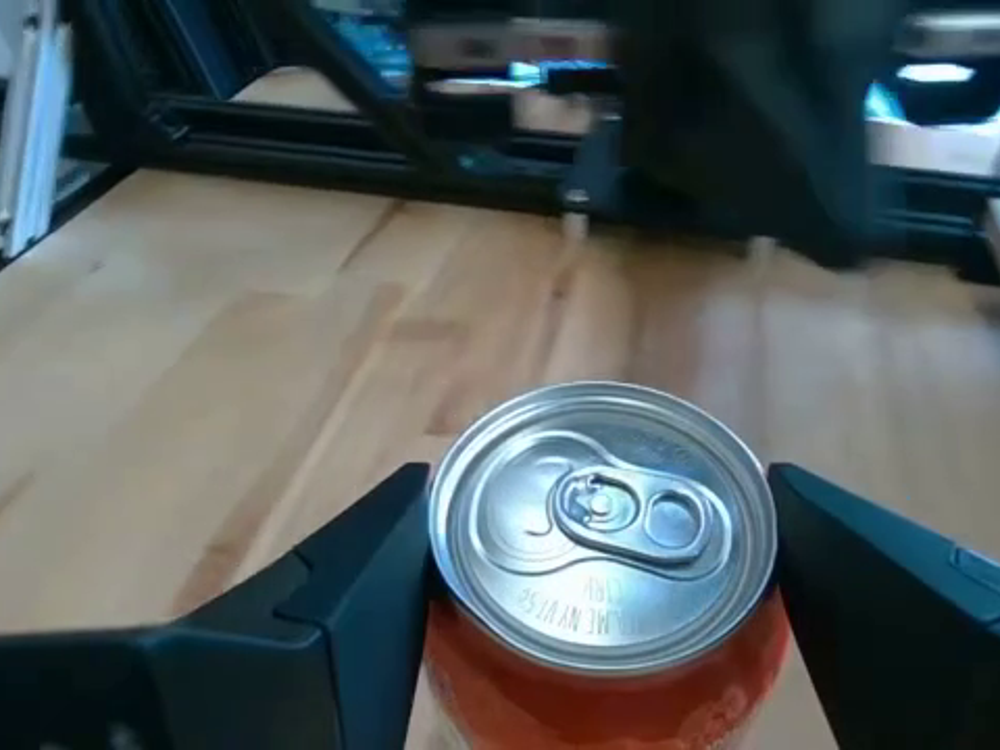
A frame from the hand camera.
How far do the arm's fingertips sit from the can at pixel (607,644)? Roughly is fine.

That's about 3 centimetres.

